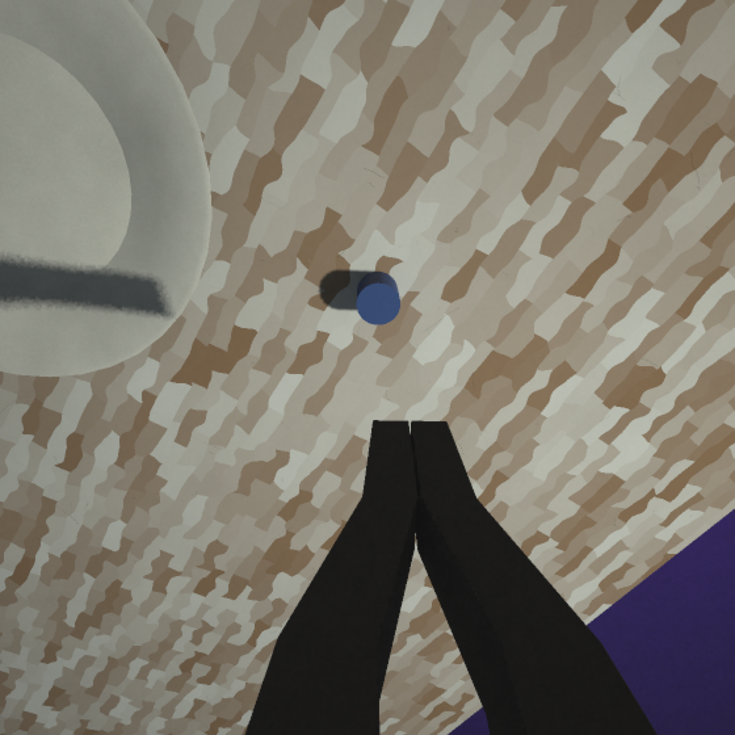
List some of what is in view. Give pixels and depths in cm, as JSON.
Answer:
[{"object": "cap", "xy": [378, 298], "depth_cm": 22.4}]

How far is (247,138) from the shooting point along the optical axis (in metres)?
0.212

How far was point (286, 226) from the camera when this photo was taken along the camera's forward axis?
229 mm

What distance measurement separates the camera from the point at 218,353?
0.258 m

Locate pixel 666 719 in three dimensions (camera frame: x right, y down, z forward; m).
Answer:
(0.990, 1.168, 1.593)

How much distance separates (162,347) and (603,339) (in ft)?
0.771

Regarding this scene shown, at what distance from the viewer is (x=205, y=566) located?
0.330 metres

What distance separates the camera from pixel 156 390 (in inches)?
10.56

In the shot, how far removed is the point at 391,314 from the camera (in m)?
0.227

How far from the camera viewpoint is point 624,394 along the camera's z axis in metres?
0.271

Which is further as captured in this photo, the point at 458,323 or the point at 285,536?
the point at 285,536

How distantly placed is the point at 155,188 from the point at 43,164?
51 mm

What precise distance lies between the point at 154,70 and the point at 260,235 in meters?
0.075

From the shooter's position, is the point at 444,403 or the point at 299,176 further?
the point at 444,403

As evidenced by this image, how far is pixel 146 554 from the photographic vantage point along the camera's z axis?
325 millimetres

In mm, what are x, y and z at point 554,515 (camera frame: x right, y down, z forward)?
(121, 95, 311)

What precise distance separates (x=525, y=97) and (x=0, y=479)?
358 mm

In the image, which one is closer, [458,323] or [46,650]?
[458,323]
